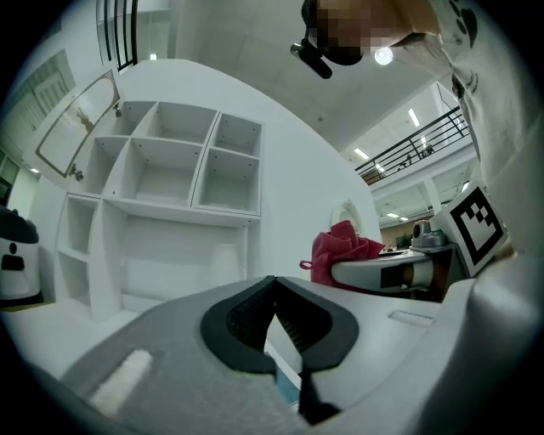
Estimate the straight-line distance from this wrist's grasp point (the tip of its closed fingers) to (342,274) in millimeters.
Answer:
67

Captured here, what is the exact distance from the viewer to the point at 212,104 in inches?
34.55

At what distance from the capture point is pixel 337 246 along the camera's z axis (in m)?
0.130

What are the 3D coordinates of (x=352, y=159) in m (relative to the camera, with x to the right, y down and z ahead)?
(3.609, -2.558, 4.991)

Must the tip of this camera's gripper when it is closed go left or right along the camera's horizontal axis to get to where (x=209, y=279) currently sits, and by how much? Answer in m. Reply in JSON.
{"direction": "left", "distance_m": 0.259}

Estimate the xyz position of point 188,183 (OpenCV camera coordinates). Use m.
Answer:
(-0.488, -0.189, 0.654)

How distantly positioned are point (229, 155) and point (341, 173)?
1339 millimetres

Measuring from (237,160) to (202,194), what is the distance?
0.247m

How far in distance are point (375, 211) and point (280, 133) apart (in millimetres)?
1664

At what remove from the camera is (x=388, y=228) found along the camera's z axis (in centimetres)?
486.8

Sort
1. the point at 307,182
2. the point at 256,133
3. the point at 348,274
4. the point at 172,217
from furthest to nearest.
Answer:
the point at 307,182
the point at 256,133
the point at 172,217
the point at 348,274

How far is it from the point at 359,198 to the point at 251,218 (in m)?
1.503

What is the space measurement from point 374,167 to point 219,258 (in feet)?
14.655

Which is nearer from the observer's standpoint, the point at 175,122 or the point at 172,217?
the point at 172,217

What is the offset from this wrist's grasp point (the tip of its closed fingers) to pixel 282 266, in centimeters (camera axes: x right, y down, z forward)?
(5.5, 26.7, 66.4)

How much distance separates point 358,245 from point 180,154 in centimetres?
77.4

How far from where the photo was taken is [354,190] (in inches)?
55.94

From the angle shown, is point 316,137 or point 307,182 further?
point 316,137

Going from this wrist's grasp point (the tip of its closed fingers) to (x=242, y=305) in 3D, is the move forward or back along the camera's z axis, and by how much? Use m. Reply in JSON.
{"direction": "back", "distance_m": 0.046}

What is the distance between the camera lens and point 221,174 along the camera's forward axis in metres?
0.729

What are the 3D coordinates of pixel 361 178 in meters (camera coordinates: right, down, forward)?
(1.327, -0.550, 1.650)

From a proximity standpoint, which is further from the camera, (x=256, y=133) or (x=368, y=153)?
(x=368, y=153)

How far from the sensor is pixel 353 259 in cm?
12.3

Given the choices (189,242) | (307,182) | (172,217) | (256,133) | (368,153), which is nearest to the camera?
(172,217)

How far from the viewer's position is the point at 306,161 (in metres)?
1.160

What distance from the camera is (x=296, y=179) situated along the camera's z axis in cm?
102.5

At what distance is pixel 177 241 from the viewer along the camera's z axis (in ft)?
1.882
